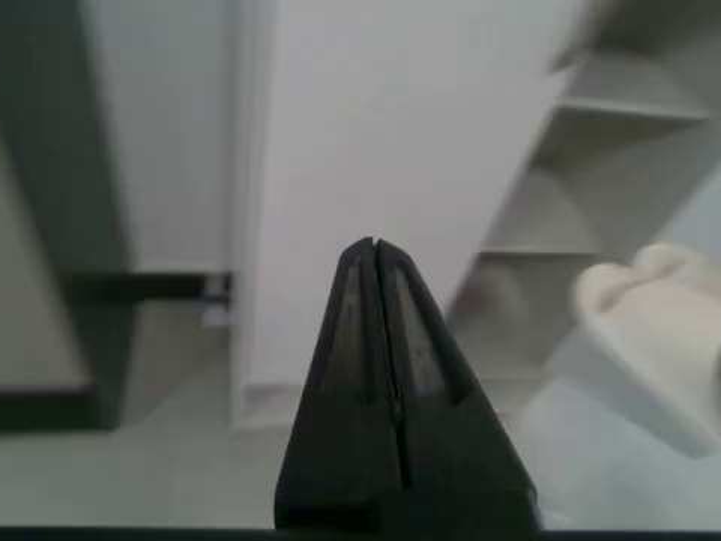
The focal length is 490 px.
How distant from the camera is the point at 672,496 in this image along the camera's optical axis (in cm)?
95.3

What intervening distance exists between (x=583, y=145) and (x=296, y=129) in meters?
0.527

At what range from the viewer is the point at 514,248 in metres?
0.716

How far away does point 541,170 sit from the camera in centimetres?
86.9

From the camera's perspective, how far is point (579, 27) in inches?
18.27

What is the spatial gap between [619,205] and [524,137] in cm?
26.9

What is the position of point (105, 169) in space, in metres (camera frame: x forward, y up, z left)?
(0.714, 0.152, 0.382)

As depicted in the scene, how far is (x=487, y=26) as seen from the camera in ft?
1.478

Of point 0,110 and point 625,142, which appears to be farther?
point 625,142

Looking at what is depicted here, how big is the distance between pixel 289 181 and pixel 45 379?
461 millimetres

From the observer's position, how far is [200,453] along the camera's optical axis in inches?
32.03

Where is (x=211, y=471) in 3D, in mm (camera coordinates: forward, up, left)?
(798, -335, 251)

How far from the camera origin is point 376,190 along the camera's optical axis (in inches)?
21.95

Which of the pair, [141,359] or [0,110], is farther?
[141,359]

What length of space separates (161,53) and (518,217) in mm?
583

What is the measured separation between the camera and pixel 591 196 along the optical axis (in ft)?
2.558

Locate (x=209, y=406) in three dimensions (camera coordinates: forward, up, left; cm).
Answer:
(87.3, -24.8, 27.6)

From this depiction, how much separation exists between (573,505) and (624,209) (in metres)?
0.550

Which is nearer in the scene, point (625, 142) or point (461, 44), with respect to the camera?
point (461, 44)

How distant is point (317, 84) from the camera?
1.511 feet

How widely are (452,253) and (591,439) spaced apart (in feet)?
1.992
